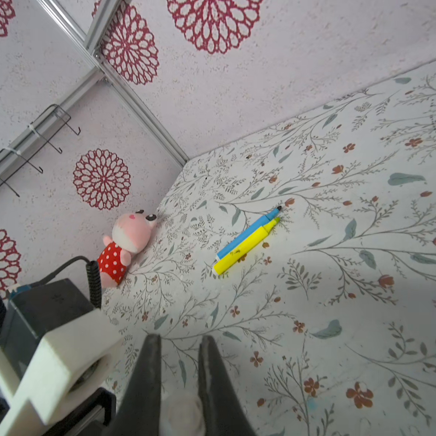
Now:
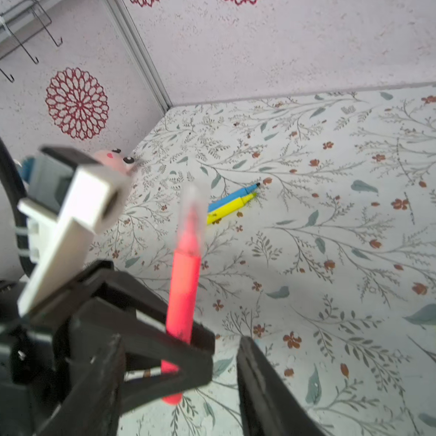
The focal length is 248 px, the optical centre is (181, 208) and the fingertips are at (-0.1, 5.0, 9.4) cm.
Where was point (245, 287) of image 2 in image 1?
[285, 330]
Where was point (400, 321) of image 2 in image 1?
out of view
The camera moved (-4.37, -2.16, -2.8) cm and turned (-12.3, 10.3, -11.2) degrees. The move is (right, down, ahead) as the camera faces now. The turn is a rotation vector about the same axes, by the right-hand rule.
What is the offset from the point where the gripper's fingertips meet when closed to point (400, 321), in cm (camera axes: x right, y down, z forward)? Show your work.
Match in image 1: out of view, so can't triangulate
Estimated depth ≈ 23.3 cm
Right of the camera ≈ 20.7 cm
Down from the camera ≈ 10.0 cm
From the fingertips = (right, down, depth) − fingertips = (20.7, 10.0, 23.3) − (-0.1, 5.0, 9.4) = (20.8, 5.0, 13.9) cm
Is that point where the fingertips would close? no
